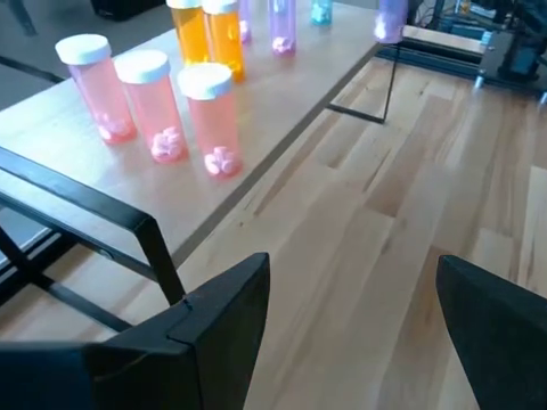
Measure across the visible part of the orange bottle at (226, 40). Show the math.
Actual size ≈ 2.2 cm
Edges: (211, 42), (239, 39)
Size in pixels = √((239 − 211)² + (42 − 39)²) = 28 px
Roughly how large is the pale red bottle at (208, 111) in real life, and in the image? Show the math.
Actual size ≈ 6.2 cm
Edges: (203, 64), (216, 175)
Size in pixels = √((216 − 203)² + (175 − 64)²) = 112 px
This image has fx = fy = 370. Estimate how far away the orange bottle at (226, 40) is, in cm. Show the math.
Distance from the camera = focal length × actual size ÷ size in pixels = 370 × 2.2 ÷ 28 = 29.1 cm
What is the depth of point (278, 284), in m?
0.341
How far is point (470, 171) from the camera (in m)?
0.464
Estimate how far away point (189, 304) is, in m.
0.071
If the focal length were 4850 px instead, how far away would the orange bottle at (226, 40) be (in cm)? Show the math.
Distance from the camera = focal length × actual size ÷ size in pixels = 4850 × 2.2 ÷ 28 = 381.1 cm
